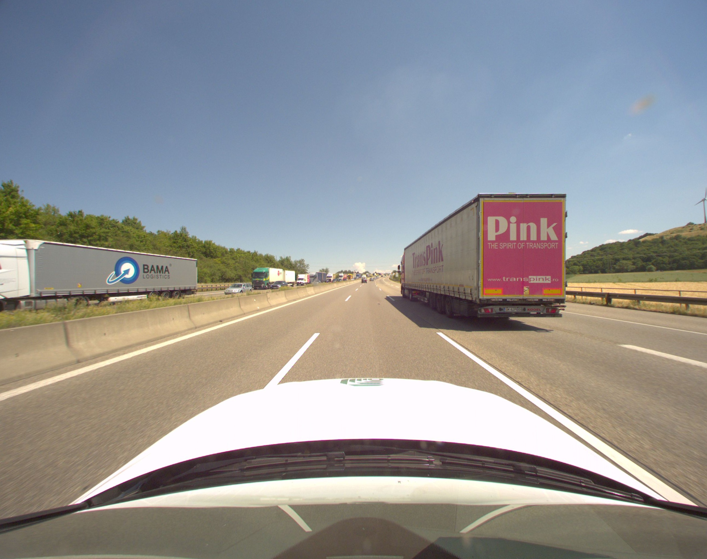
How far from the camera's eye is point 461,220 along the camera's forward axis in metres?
9.07

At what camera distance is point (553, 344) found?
6.07 m

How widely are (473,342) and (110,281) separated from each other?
2372 cm

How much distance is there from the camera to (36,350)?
4566 mm

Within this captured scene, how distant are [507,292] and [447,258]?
3958 millimetres

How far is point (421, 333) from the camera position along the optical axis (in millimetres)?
7567

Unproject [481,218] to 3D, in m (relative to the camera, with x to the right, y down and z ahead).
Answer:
(3.52, -1.66, 7.55)

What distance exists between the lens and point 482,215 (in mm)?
7529

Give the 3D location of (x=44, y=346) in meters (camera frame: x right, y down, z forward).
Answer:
(-5.56, 1.20, 4.68)

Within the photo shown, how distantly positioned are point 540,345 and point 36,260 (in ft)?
77.2

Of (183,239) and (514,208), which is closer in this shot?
(514,208)

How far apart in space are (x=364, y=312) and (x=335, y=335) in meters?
5.33

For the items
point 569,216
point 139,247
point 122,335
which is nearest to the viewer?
point 122,335

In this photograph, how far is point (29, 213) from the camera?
34036mm

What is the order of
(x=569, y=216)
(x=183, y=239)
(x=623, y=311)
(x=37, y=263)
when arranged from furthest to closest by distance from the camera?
1. (x=183, y=239)
2. (x=37, y=263)
3. (x=623, y=311)
4. (x=569, y=216)

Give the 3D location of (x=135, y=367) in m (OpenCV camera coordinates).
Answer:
(-4.03, 1.59, 4.79)

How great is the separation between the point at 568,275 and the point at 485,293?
2093 millimetres

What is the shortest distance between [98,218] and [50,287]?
4406cm

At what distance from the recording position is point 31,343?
14.8 ft

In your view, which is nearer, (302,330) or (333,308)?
(302,330)

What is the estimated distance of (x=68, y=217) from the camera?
129 ft

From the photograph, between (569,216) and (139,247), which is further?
(139,247)

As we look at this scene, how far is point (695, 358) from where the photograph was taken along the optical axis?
4974 millimetres
